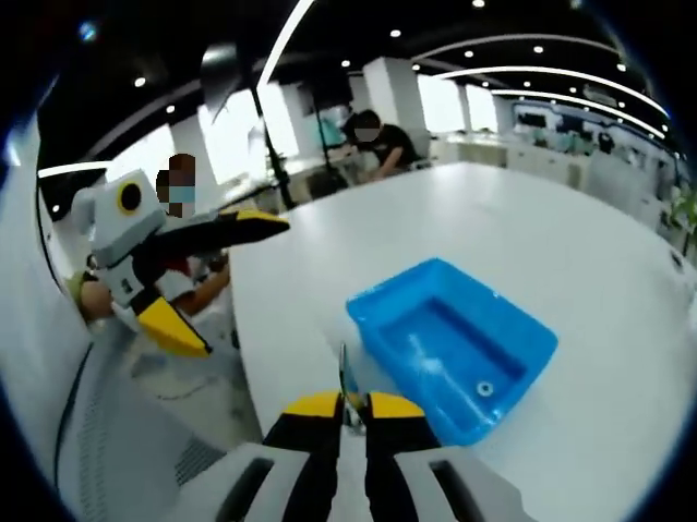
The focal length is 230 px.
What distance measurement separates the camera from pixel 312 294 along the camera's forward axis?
0.332 meters

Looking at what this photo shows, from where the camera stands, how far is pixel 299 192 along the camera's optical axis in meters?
2.676

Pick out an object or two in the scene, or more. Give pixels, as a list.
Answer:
- tweezers [344, 381]

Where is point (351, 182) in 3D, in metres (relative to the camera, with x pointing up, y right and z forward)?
(0.776, 0.031, 2.190)

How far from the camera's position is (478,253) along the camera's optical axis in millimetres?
332

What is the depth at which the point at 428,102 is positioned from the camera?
353.9 centimetres

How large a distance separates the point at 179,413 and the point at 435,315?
310 millimetres

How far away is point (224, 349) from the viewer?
9.59 inches

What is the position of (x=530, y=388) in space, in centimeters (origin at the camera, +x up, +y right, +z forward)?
(-11.2, 16.7, 13.7)

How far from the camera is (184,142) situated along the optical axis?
111.25 inches

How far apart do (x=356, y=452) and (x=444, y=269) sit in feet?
0.665

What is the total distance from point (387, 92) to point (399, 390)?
3746 mm

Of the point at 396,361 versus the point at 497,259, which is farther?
the point at 497,259

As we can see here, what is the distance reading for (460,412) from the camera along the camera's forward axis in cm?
14.4

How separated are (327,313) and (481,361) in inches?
7.58

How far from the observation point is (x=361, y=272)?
352mm

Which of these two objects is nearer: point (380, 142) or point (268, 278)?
point (268, 278)

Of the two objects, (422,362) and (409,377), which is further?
(422,362)
